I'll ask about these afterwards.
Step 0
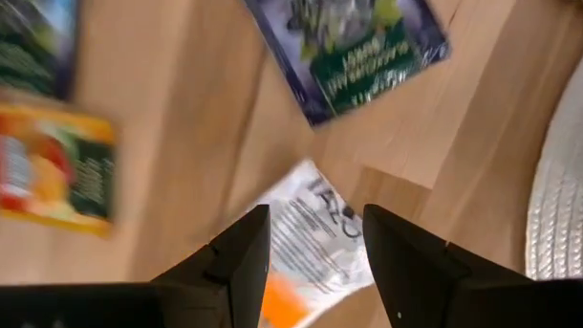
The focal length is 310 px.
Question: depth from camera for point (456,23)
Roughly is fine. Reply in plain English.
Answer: The camera is 5in from point (456,23).

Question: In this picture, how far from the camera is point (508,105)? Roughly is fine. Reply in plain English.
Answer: 5in, roughly.

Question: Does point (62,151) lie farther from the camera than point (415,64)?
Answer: Yes

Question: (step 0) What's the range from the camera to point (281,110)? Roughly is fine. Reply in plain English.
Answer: That's 6in.

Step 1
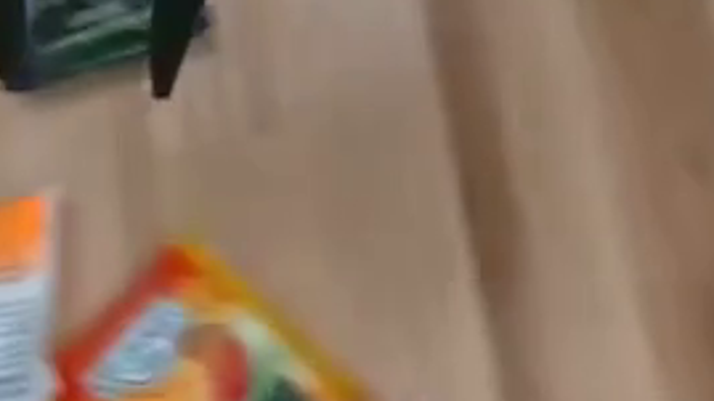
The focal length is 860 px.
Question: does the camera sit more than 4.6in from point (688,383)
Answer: Yes

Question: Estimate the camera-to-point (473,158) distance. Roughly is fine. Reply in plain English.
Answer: 10in or so.

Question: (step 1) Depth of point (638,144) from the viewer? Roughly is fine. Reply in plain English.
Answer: It's about 10in away.

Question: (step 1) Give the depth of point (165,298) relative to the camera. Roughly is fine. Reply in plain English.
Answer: I'd estimate 10in.

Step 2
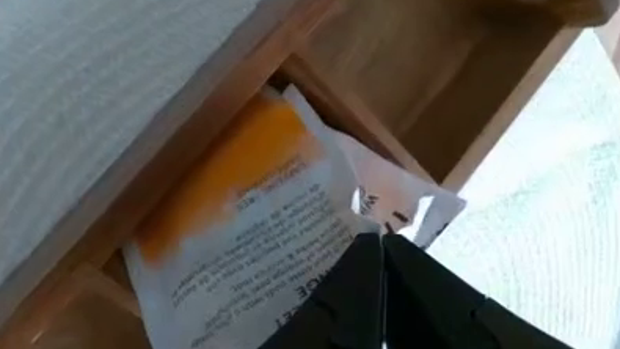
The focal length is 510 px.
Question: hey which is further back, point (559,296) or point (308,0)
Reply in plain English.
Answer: Point (559,296) is the farther one.

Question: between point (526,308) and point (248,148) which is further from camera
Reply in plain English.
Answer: Point (526,308), by depth.

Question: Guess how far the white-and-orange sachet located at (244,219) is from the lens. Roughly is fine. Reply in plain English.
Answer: Looks like 5in.

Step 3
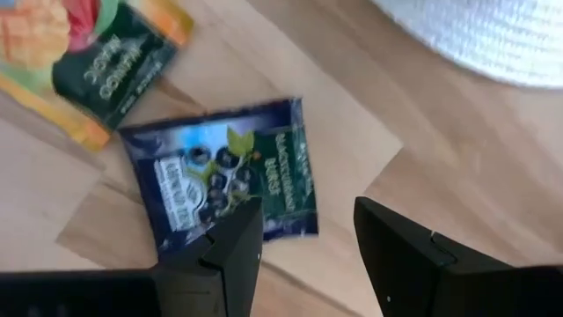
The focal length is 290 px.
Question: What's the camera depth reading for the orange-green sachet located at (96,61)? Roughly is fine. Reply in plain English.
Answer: Roughly 4in.

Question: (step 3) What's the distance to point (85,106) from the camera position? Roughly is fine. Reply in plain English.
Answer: Point (85,106) sits about 5in away.

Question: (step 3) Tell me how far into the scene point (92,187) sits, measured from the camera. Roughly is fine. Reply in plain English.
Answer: About 5in.

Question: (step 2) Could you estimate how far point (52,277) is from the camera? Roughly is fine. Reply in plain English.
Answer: It's 5in away.

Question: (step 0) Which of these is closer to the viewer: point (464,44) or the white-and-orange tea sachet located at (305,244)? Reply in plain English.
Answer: Point (464,44) is closest.

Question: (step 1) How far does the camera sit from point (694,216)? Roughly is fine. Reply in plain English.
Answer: The depth is 9in.

